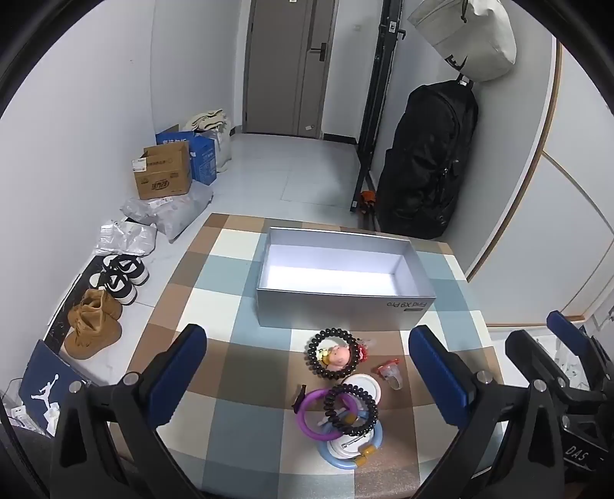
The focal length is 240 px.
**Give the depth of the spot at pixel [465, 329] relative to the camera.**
Maybe 0.261 m.

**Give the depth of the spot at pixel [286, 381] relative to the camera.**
Maybe 0.206 m.

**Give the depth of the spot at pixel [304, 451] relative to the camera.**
Maybe 0.155 m.

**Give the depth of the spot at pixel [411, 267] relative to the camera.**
Maybe 0.278 m.

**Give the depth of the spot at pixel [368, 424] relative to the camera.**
Maybe 0.163 m.

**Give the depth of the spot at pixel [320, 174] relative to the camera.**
Maybe 1.585 m.

